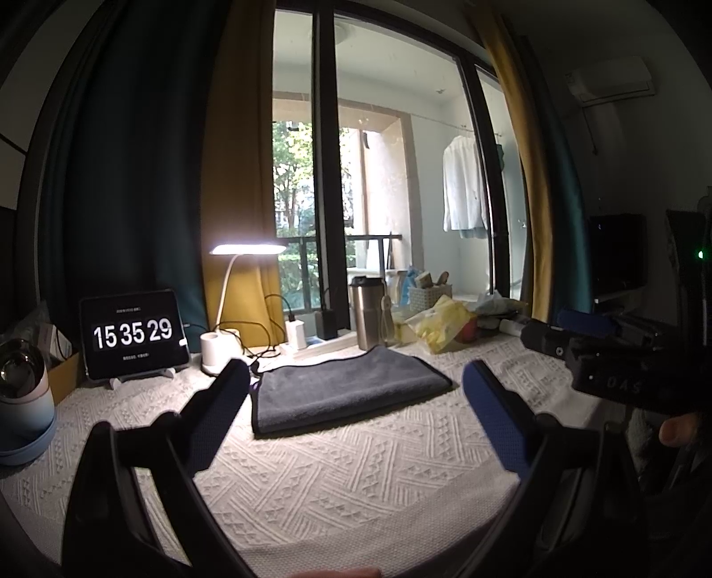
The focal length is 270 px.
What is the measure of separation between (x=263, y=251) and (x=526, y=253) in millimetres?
1163

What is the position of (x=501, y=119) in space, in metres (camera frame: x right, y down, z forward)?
(1.214, -1.399, 1.695)

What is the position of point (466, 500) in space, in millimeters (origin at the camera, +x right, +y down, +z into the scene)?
(98, 186, 171)

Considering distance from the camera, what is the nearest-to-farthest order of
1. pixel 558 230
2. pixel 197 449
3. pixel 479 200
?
pixel 197 449
pixel 558 230
pixel 479 200

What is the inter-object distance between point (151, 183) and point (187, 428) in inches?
24.47

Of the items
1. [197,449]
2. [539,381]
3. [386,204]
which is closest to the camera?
[197,449]

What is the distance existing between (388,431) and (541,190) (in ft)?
3.98

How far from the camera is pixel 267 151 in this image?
0.54m

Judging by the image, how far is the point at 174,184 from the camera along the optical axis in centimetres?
47.7

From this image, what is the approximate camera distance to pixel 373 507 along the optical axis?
18.2 centimetres

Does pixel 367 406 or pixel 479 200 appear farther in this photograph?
pixel 479 200

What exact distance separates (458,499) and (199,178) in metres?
0.69

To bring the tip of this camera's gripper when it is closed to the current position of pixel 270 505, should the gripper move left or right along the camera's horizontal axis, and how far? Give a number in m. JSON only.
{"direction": "left", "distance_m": 0.077}

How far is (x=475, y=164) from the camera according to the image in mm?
1729

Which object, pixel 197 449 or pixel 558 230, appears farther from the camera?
pixel 558 230

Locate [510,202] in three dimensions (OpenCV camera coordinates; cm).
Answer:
(130.7, -73.2, 194.8)

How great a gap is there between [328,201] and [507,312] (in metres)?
0.59

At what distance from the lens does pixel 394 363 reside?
0.48 meters

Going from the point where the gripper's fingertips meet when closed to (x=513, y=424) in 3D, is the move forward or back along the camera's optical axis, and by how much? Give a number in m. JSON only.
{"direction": "back", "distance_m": 0.063}

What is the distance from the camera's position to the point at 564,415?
0.24 metres

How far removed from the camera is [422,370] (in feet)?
1.44

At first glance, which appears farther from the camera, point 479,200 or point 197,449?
point 479,200

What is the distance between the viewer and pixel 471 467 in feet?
0.70

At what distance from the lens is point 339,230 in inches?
31.29

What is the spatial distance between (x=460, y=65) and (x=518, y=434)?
1.71 m

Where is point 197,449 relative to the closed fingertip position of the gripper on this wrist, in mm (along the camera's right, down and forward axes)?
(-50, 16, -66)

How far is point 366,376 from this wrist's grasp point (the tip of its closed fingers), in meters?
0.34
